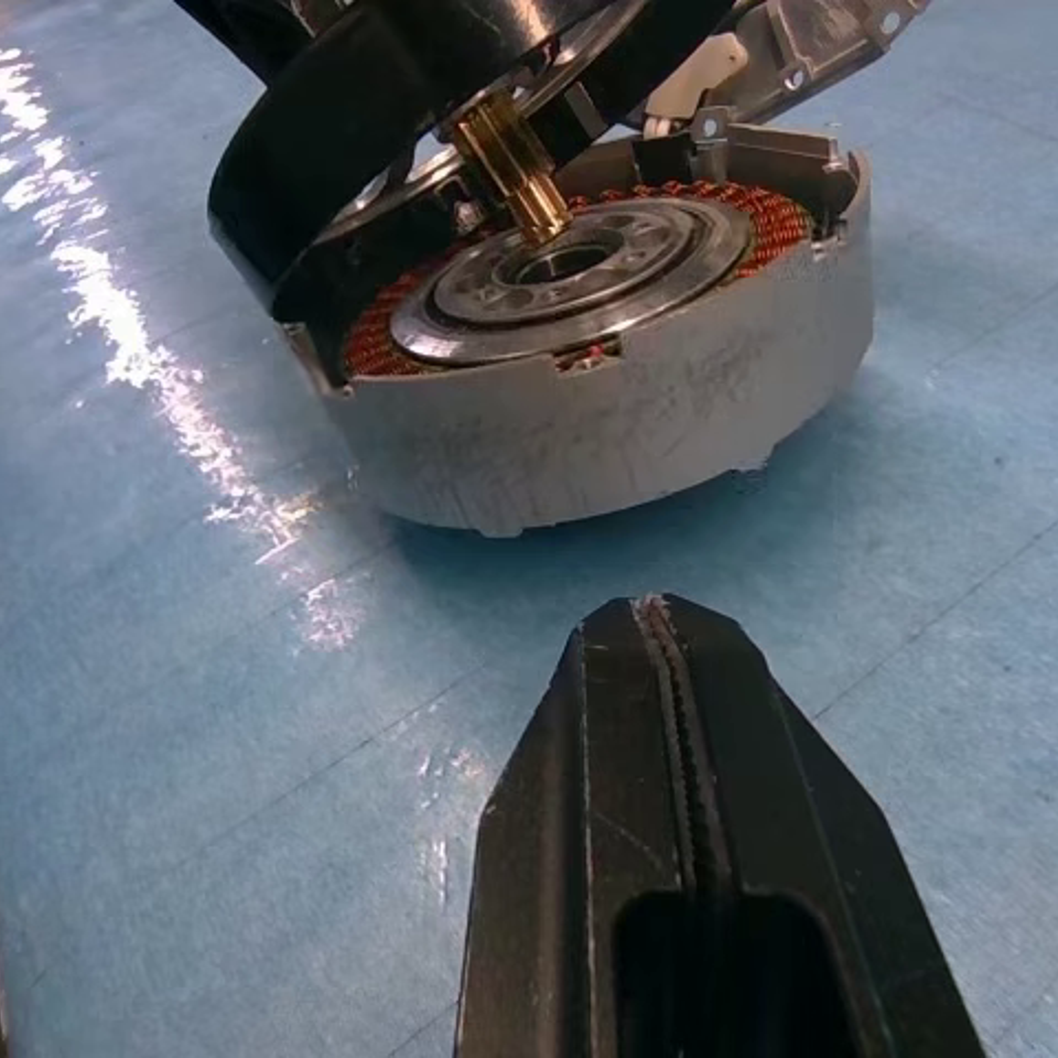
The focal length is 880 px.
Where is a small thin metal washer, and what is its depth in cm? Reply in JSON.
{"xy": [635, 258], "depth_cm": 13.8}
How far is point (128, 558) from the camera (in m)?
0.17
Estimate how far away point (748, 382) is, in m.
0.12
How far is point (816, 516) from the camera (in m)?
0.14
